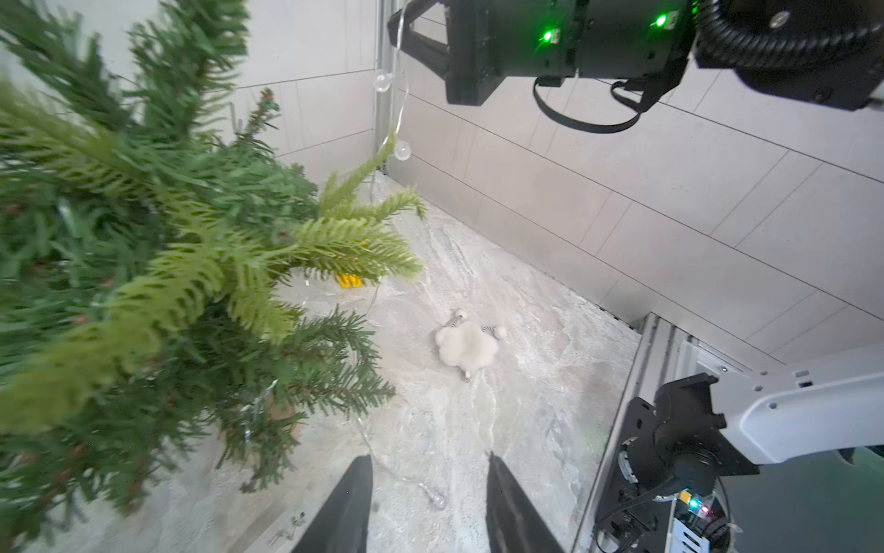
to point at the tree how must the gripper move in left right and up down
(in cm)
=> left: 11.7; up: 7.7
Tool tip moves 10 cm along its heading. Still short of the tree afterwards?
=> No
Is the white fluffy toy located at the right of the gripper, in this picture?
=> Yes
